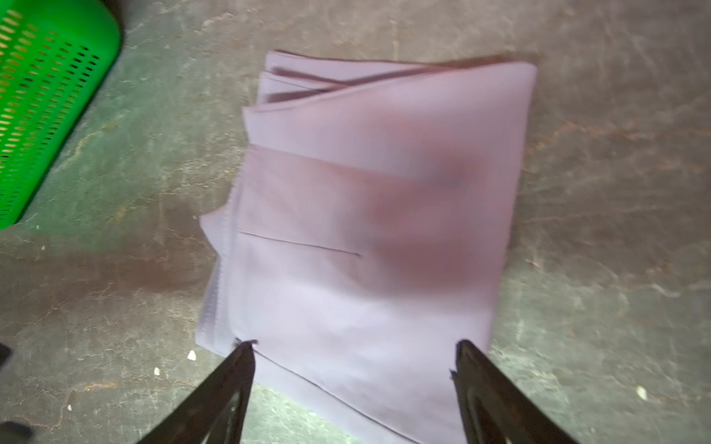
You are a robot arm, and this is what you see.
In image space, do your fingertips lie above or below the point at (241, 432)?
above
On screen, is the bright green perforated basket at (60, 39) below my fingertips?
no
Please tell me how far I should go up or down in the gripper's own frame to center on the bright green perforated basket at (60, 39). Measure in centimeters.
up by 12.4 cm
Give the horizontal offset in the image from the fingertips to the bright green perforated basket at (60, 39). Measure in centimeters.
left by 28.6 cm
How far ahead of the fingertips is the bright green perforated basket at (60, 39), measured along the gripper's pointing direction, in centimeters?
22.3 cm
